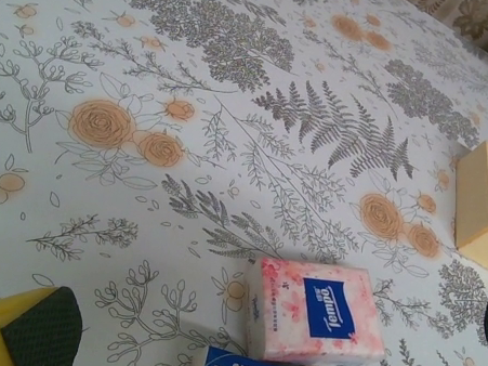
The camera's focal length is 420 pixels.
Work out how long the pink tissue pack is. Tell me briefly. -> It's about 0.076 meters long.
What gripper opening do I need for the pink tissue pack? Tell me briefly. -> I'd say 0.053 meters.
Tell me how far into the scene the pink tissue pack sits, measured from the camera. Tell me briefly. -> I'd estimate 0.229 meters.
